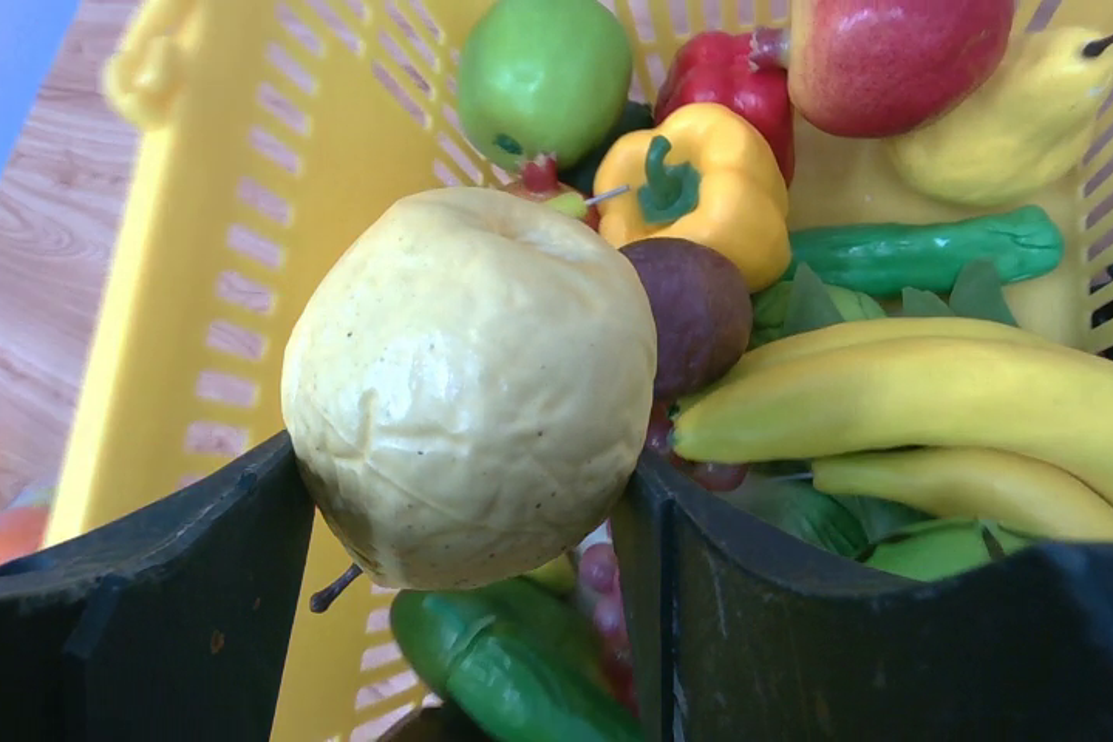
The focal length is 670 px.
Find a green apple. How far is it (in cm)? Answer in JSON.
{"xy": [543, 78], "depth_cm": 27.5}
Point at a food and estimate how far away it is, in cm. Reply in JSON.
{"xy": [699, 169], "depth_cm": 24.7}
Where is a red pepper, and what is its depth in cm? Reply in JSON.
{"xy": [711, 76], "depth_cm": 27.7}
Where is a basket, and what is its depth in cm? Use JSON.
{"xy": [285, 99], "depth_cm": 22.1}
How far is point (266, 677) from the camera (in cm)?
11.3
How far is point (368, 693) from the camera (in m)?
0.264
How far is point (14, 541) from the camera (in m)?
0.356
